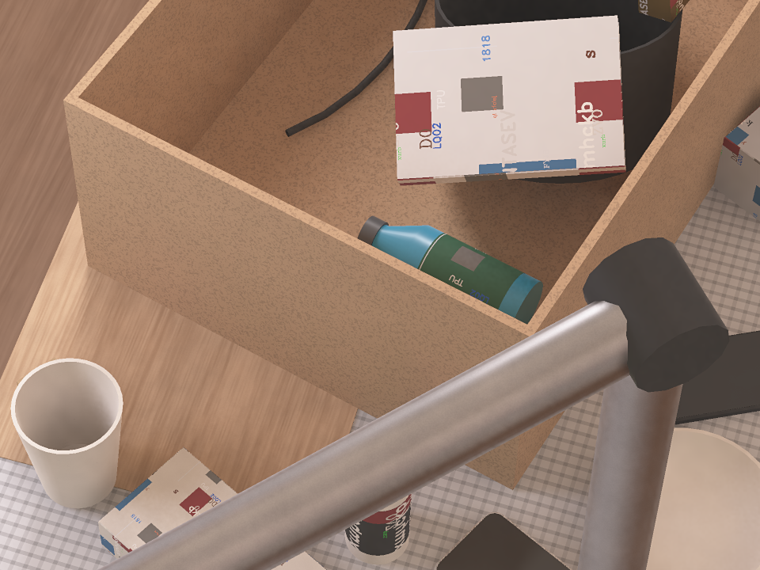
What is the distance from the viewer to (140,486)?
1861mm

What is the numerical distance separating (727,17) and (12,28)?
1.217 meters

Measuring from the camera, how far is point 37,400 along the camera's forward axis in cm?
185.9

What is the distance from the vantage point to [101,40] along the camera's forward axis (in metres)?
3.102

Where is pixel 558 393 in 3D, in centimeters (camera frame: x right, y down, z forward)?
(9.1, 5.5, 125.0)

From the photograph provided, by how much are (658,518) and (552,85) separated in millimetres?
342

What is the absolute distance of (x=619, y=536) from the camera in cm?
143.3

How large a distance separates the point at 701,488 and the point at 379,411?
0.258m

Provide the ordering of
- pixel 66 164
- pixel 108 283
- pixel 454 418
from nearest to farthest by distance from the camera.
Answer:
pixel 454 418
pixel 108 283
pixel 66 164

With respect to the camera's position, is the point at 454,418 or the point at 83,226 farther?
the point at 83,226

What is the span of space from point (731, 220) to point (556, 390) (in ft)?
2.752

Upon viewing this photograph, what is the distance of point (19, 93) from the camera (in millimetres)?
3053

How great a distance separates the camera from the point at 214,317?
6.447ft

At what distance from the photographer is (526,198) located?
206.0cm

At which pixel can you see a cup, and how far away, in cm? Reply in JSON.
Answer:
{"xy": [70, 422], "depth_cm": 189.9}

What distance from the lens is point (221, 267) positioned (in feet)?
6.225

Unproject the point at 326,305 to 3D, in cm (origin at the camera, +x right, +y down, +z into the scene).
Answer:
(-4.0, 1.5, 185.1)

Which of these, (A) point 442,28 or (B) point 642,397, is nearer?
(B) point 642,397
